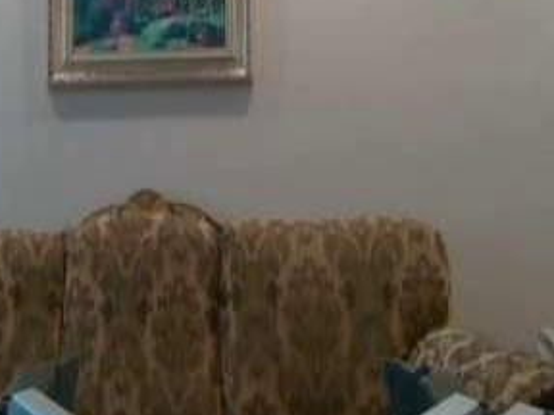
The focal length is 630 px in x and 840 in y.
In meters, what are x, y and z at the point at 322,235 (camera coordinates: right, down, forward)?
(0.141, 0.067, 2.143)

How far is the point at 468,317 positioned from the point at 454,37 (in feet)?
2.62

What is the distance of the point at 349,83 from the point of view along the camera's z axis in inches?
96.51

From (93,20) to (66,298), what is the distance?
2.771ft

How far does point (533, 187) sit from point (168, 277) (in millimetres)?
1416

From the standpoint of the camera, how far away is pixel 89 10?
235.5cm

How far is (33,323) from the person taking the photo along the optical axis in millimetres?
2001

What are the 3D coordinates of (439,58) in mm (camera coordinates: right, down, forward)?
(609, -432, 2482)

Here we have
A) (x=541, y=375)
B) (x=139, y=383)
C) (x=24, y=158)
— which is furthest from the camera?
(x=24, y=158)

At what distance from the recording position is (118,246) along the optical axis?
6.842ft

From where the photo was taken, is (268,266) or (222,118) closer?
(268,266)

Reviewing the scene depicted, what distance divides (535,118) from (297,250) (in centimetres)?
106.0

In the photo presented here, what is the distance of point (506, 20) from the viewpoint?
98.59 inches

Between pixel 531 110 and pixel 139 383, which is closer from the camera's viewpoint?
pixel 139 383

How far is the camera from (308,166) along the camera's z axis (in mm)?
2434

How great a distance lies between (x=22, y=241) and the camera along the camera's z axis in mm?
2069

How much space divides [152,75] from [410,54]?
3.262ft

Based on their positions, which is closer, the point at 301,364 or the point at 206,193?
the point at 301,364

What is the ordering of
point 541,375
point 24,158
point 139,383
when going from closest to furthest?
point 541,375, point 139,383, point 24,158

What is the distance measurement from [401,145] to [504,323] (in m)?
0.63

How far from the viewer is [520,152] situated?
2.51 meters

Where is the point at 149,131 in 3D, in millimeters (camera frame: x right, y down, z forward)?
(-502, -223, 2380)

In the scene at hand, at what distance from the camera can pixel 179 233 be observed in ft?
6.95
